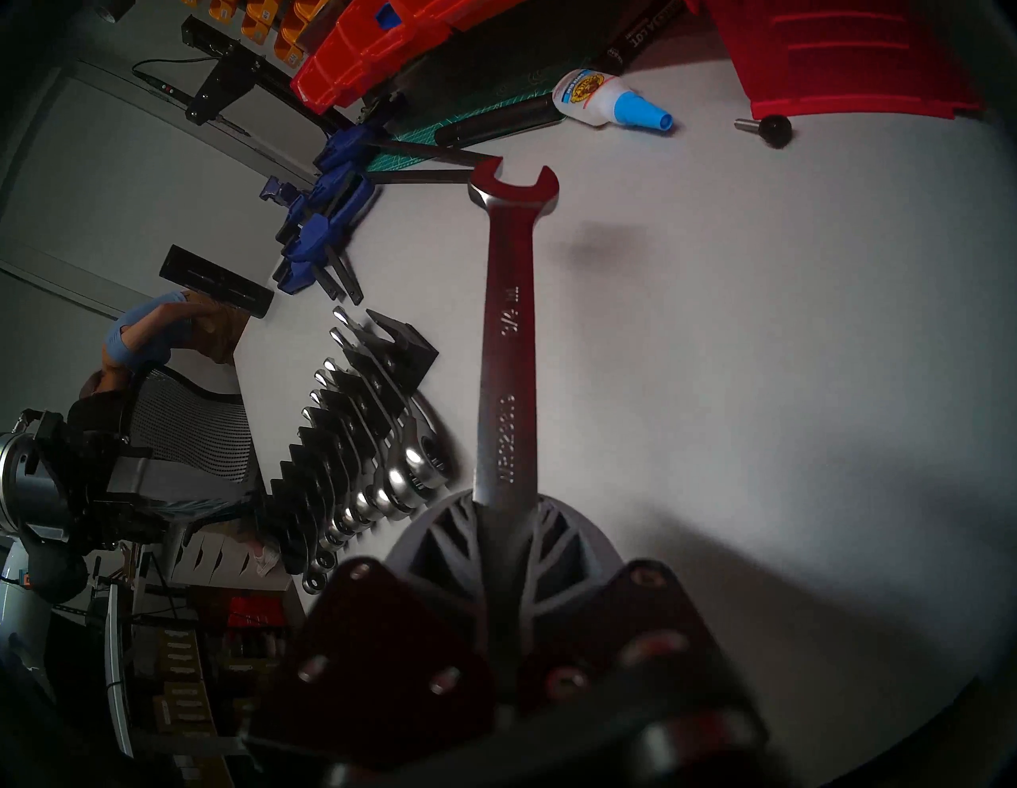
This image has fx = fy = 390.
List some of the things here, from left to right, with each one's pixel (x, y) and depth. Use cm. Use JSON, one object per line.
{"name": "black mesh chair", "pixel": [165, 416], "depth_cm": 129.7}
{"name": "red plastic bin", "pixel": [260, 611], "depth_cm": 201.9}
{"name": "orange storage bin", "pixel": [290, 53], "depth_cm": 52.9}
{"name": "blue clamp", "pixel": [350, 145], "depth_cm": 52.2}
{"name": "red plastic bin", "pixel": [359, 53], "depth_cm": 30.4}
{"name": "green cutting mat", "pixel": [386, 161], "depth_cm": 51.3}
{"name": "white glue bottle", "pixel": [592, 97], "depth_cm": 22.1}
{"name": "black knob screw", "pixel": [776, 130], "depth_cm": 14.6}

